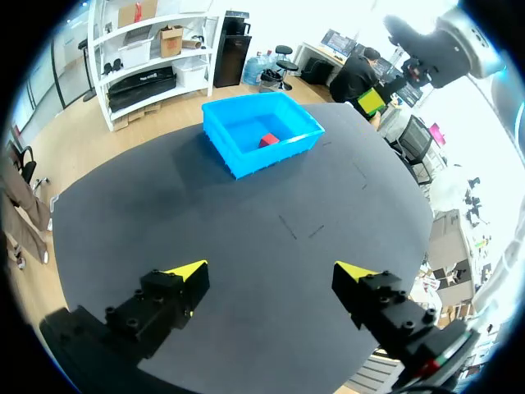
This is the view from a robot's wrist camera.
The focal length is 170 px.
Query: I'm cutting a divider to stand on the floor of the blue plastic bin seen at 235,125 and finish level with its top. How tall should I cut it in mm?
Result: 67
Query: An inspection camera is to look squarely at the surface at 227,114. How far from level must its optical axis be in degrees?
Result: 5
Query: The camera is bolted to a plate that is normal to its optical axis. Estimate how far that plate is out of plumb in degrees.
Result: 59
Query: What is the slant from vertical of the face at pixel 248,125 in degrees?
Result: 86
